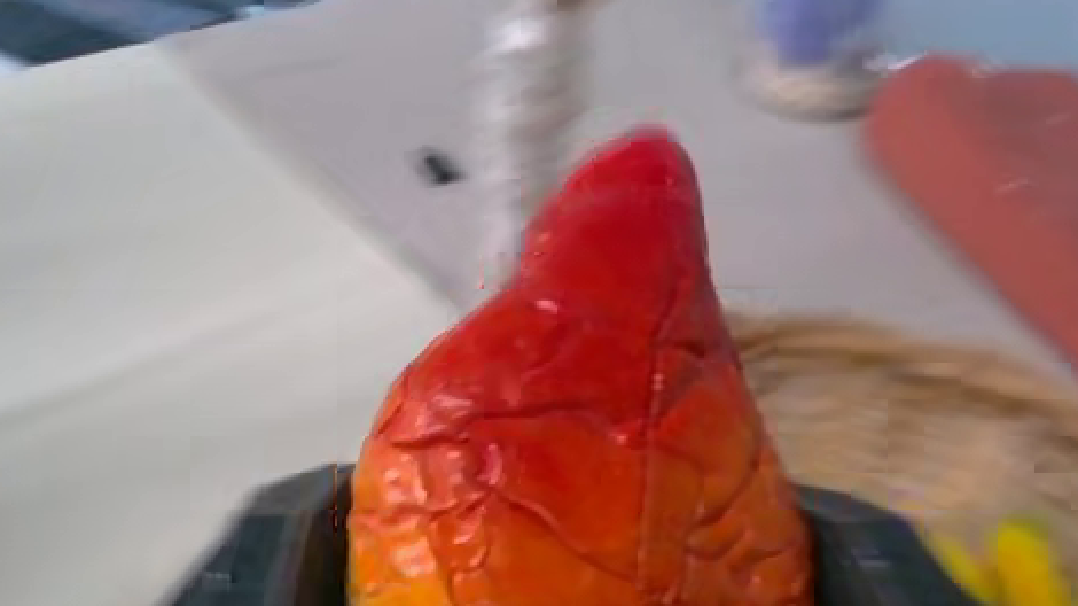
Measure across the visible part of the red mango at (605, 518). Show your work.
Physical size: about 3.9 cm
Opposite edges: (350, 599), (776, 465)
Size in pixels = sqrt((776 - 350)^2 + (599 - 465)^2) = 447 px
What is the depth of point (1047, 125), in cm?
45.0
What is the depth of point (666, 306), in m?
0.08
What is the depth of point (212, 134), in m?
0.51
